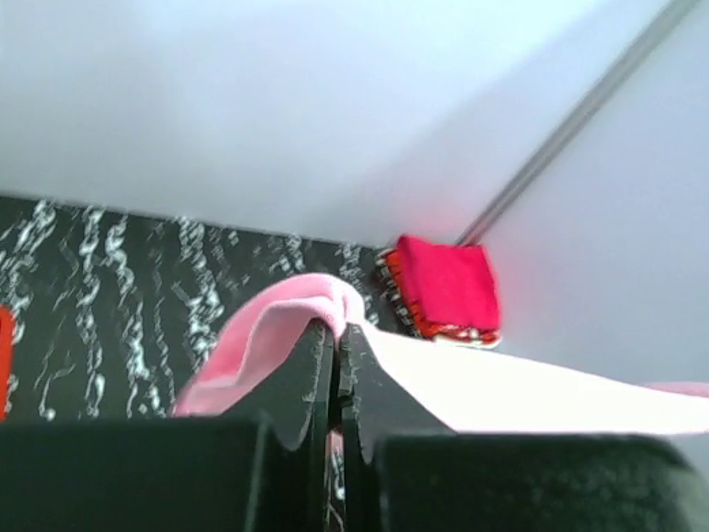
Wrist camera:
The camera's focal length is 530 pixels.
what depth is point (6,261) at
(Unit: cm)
Depth: 73.3 cm.
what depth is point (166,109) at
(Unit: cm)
Depth: 78.4 cm.
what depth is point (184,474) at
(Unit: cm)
Depth: 3.9 cm.
